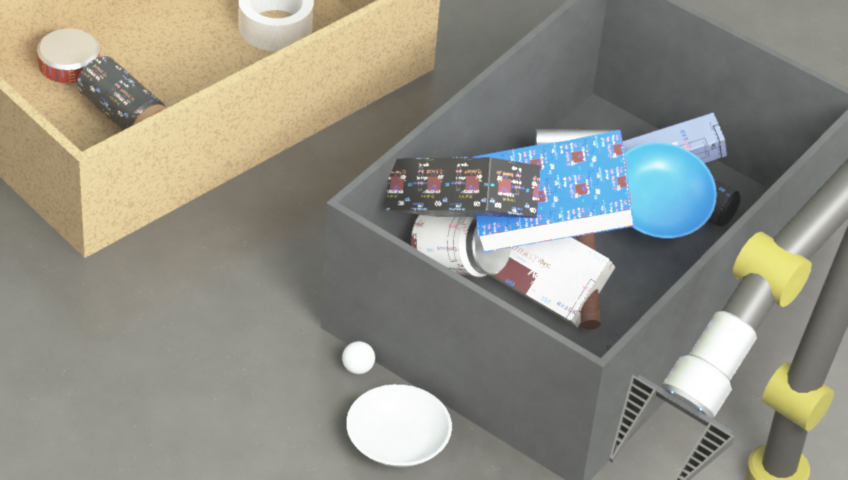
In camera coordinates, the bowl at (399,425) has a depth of 2.85 metres.
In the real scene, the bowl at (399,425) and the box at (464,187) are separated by 0.30 metres, point to point.
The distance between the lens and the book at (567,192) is 2.87 metres.
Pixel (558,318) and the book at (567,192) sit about 0.20 metres from each other.
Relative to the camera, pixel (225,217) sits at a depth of 3.09 metres.
